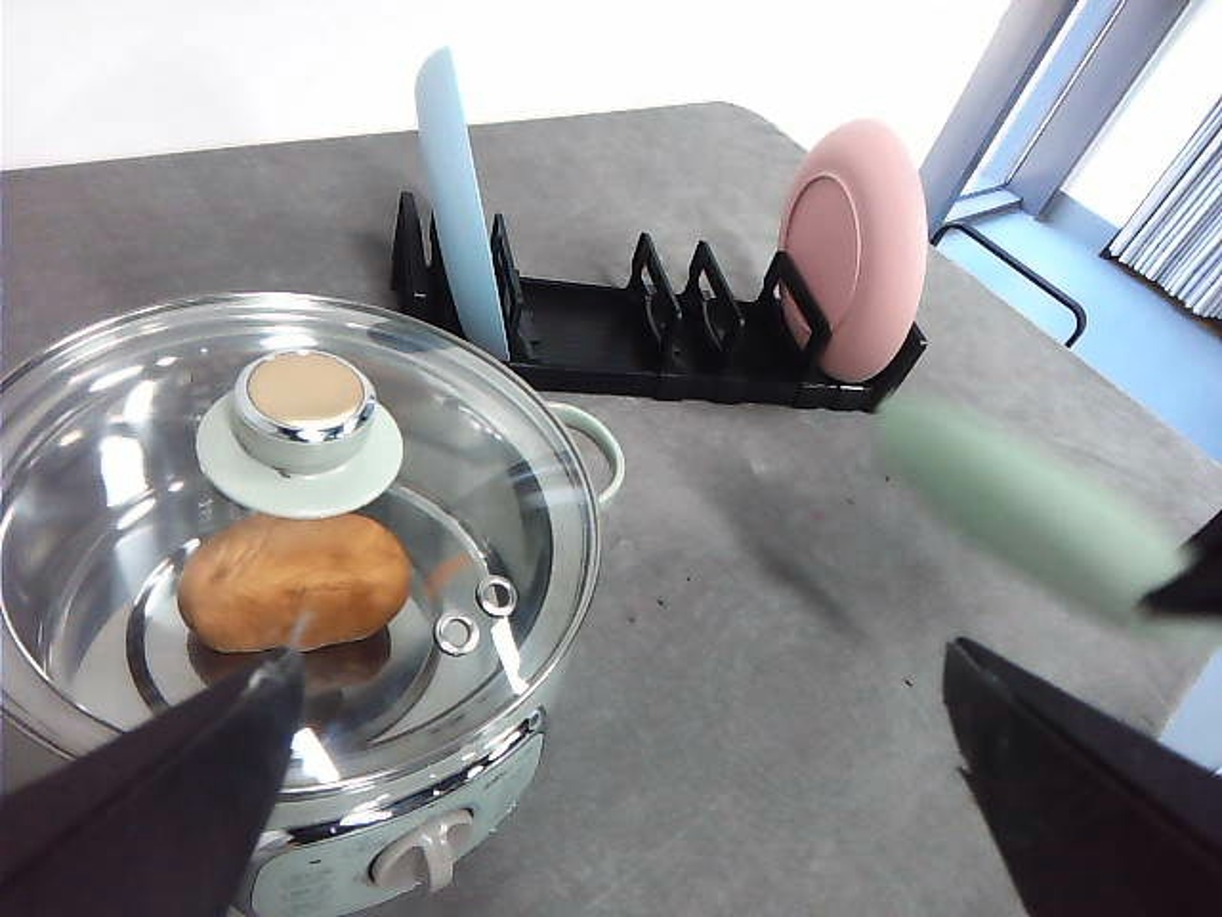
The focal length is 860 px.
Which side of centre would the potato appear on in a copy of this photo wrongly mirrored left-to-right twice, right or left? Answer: left
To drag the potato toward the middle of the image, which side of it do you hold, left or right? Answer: right
